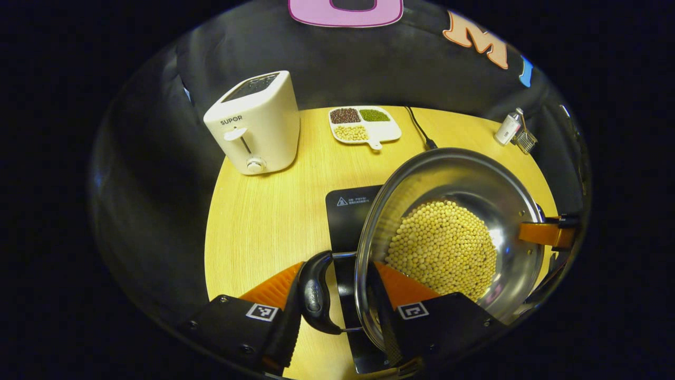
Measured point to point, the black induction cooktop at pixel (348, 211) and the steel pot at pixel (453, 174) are 14.8 cm apart.
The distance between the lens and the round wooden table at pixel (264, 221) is 24.8 cm.
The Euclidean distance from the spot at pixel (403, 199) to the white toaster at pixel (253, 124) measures 21.8 cm.
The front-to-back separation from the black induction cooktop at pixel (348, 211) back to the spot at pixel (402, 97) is 17.9 cm.
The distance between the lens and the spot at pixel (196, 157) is 37.2 cm.
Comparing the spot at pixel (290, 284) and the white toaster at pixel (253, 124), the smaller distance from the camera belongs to the spot at pixel (290, 284).
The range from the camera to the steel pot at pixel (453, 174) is 17.7 cm.
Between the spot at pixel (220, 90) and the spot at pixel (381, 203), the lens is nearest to the spot at pixel (381, 203).
